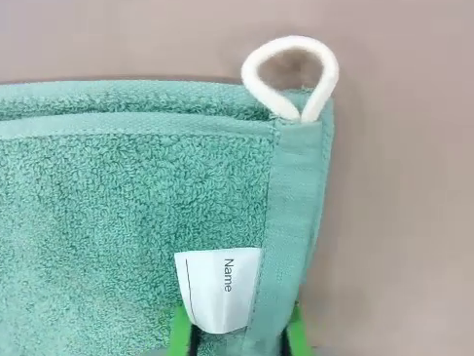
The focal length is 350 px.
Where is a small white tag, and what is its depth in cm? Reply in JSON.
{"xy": [216, 279], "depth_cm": 13.2}
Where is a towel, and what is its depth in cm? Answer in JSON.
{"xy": [63, 191], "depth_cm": 13.0}
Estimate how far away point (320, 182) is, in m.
0.123
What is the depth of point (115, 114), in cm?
11.8
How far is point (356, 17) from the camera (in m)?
0.104
